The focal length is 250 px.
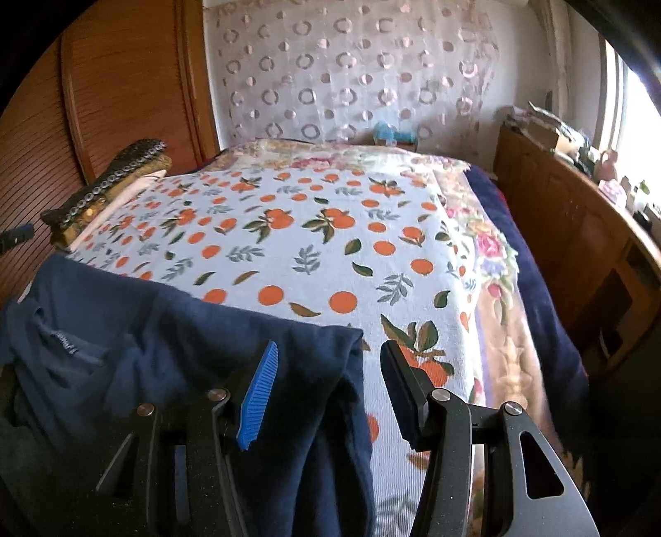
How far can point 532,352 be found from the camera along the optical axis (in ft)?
1.38

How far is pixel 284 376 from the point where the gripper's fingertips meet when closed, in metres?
0.03

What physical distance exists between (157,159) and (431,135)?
189.2cm

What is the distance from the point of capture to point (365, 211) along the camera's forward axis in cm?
27.5

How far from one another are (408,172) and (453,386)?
1.04 metres

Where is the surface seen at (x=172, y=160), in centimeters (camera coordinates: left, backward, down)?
(78.3, -101.6, -62.0)

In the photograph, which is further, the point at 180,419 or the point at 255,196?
the point at 255,196

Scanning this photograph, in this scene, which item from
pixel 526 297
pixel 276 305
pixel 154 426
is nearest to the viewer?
pixel 154 426

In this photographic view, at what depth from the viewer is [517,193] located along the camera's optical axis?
1305mm

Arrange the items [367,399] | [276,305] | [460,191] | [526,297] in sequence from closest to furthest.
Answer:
[367,399], [276,305], [526,297], [460,191]

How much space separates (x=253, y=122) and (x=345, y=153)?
4.054 ft

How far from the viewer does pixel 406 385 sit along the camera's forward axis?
0.08 meters

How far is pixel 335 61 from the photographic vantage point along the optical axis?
4.567 ft

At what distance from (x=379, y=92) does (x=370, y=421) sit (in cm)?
207.7

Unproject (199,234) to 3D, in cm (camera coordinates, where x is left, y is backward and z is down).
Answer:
(14.7, -26.5, -5.6)

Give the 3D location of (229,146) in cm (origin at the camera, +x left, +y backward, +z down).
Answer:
(92.2, -202.4, -127.3)

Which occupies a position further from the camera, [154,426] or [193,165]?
[193,165]

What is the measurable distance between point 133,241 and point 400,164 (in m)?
1.10

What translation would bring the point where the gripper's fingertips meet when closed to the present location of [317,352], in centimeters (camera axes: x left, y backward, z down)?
(0.8, -1.2, 0.2)

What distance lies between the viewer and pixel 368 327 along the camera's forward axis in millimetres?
177

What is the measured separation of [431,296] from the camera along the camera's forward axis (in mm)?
193

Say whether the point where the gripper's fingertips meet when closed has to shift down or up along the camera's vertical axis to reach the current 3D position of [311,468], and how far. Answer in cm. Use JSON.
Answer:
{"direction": "down", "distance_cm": 5.2}

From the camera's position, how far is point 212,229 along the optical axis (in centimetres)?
27.1

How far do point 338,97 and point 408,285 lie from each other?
1.99 meters

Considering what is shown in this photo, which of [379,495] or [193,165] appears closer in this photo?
[379,495]

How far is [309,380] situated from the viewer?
12.8cm

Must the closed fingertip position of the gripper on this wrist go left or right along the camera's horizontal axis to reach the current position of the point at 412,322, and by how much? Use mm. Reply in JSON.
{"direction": "right", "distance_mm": 59}
